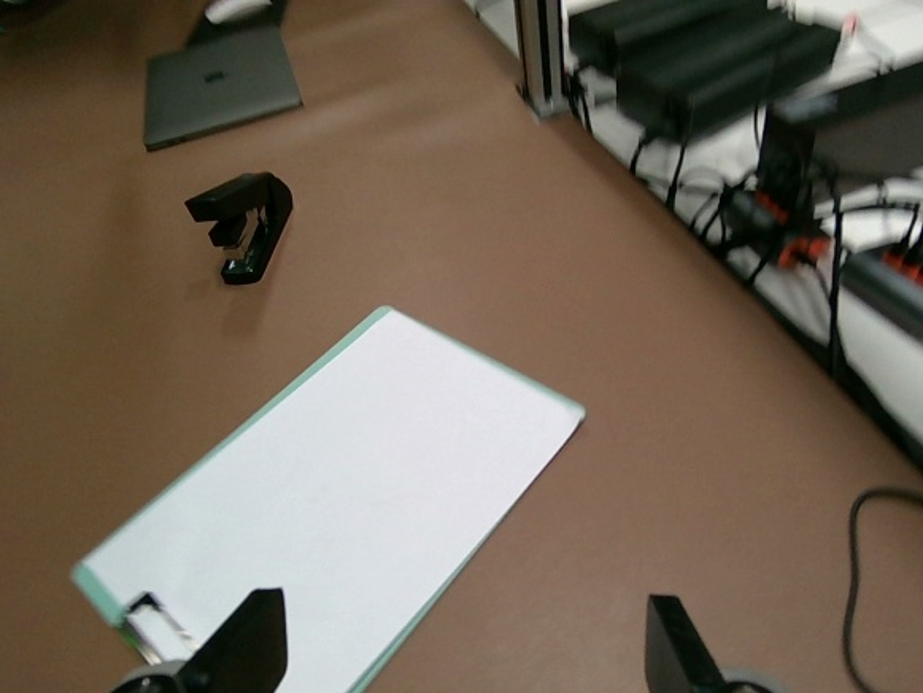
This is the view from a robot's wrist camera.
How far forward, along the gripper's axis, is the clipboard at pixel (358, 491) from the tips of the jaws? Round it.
About 27 centimeters.
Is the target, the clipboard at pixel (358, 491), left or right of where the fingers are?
Left.
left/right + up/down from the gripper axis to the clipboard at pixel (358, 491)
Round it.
Left: 10 centimeters, down: 5 centimeters.
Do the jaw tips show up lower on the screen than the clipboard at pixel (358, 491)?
Yes.
